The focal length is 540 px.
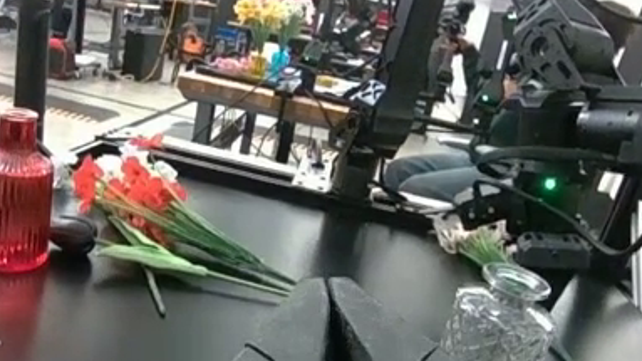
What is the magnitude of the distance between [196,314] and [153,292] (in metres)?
0.044

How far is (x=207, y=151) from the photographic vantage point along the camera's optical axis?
85.8 cm

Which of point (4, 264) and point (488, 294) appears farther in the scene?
point (4, 264)

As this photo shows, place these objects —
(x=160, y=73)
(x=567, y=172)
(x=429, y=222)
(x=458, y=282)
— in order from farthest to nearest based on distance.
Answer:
(x=160, y=73) → (x=429, y=222) → (x=458, y=282) → (x=567, y=172)

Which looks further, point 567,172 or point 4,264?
point 567,172

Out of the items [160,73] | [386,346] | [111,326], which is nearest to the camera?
[386,346]

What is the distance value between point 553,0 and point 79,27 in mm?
5369

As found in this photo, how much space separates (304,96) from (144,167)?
4.603 feet

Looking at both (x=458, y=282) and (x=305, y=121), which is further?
(x=305, y=121)

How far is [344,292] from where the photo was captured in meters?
0.096

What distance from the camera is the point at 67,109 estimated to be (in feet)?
13.866

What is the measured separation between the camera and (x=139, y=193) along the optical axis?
47.5 cm

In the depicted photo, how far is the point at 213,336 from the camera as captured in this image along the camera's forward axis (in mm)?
404

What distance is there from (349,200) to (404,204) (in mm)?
87

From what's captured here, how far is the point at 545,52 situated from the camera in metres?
0.505

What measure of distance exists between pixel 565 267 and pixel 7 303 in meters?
0.448

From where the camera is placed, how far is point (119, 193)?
47.3 cm

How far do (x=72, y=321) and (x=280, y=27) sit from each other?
1.949 m

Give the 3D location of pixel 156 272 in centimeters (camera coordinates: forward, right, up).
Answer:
(47.5, -14.8, -8.3)

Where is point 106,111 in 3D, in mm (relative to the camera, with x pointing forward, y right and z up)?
(4408, -1778, 569)

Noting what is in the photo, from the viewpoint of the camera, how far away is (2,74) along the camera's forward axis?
4824 millimetres

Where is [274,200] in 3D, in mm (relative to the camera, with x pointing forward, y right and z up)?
(737, -65, -28)

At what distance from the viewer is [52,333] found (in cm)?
36.2
